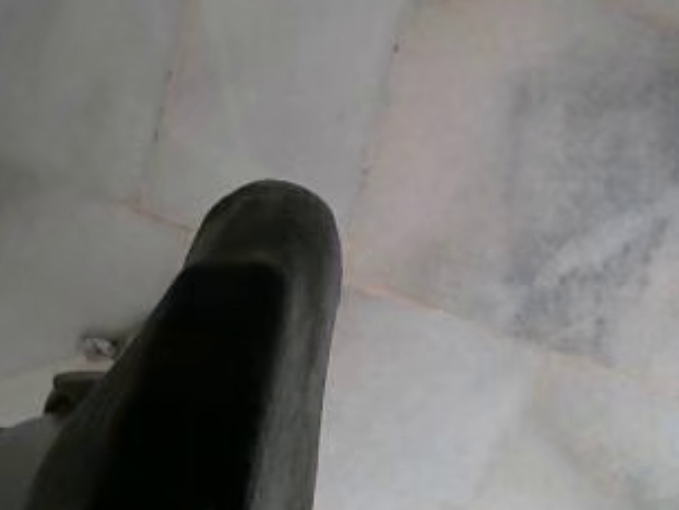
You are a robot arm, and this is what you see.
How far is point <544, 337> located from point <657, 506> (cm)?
16
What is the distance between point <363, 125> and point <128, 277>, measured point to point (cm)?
20
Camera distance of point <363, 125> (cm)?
65
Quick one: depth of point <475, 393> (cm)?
67
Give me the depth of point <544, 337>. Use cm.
67
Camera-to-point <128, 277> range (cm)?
66
